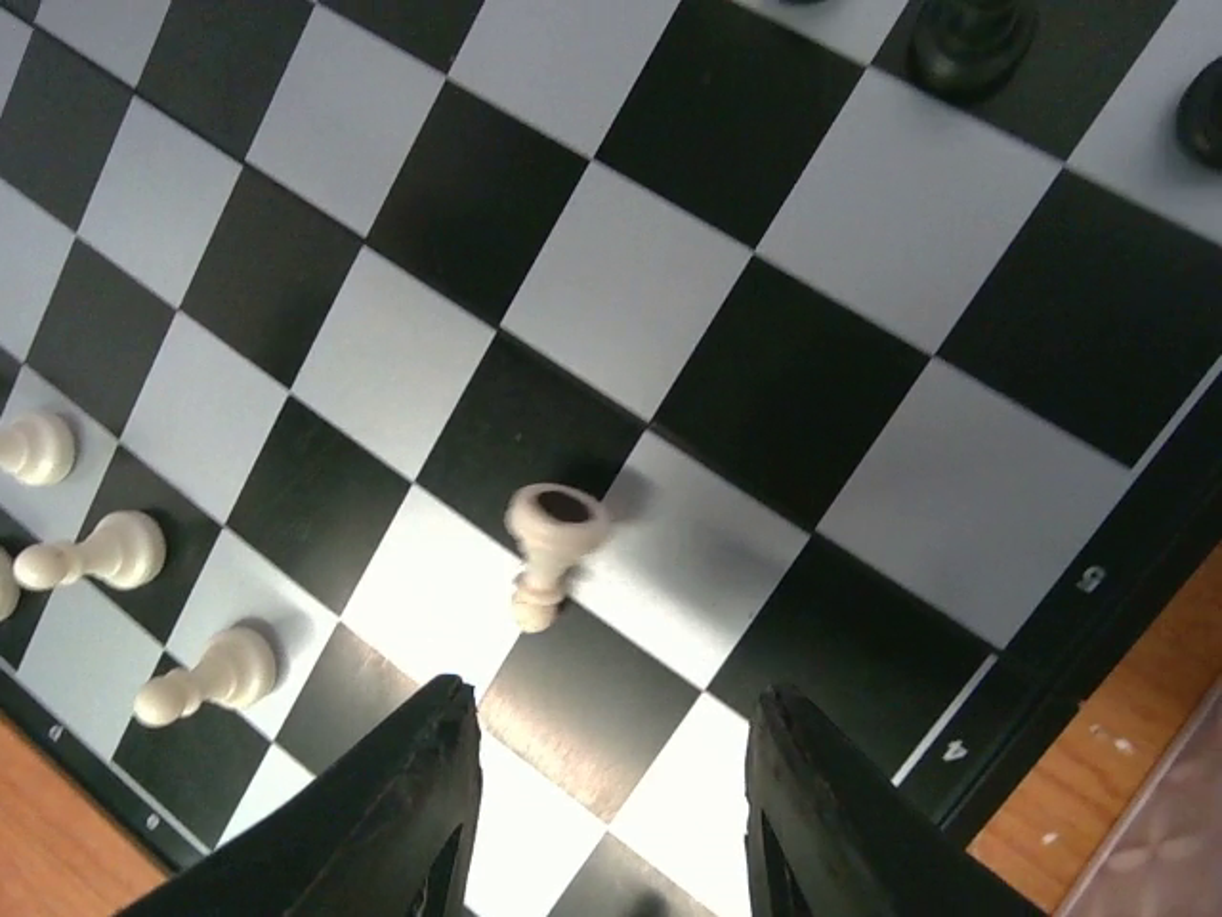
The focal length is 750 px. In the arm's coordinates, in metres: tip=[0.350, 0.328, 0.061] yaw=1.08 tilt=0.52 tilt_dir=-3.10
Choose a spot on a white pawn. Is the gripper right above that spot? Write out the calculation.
White pawn: at (558, 524)
Going straight down, the gripper lands at: (674, 642)
Offset right in the picture: about -0.015 m
Offset up in the picture: about 0.022 m
Picture right, in the arm's axes = (cos(yaw), sin(yaw)) = (cos(1.08), sin(1.08)) = (0.471, 0.882)
Picture up, in the arm's axes = (-sin(yaw), cos(yaw)) = (-0.882, 0.471)
Move = offset right * picture right + offset up * picture up = -0.015 * (0.471, 0.882) + 0.022 * (-0.882, 0.471) = (-0.026, -0.003) m
Target = tip + move = (0.350, 0.328) + (-0.026, -0.003) = (0.324, 0.325) m
Length of the move = sqrt((-0.026)^2 + (-0.003)^2) = 0.026 m
Lined up (within 0.02 m)? 0.026 >= 0.02, so no
